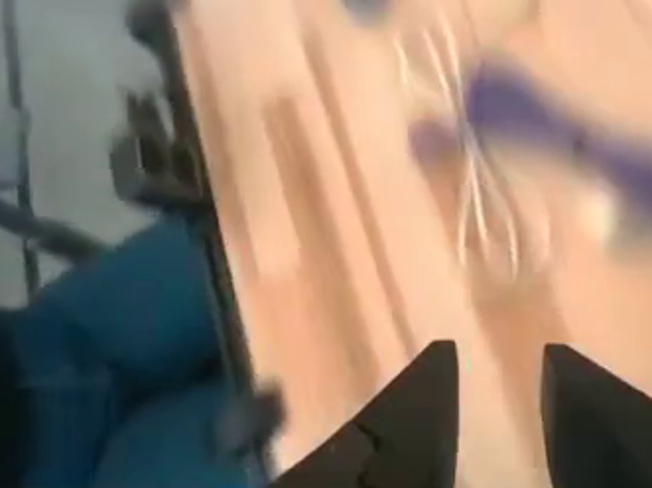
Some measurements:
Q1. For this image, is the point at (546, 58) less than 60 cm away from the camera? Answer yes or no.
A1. yes

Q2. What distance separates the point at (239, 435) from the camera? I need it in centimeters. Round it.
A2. 38

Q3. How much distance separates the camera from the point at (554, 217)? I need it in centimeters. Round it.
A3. 29

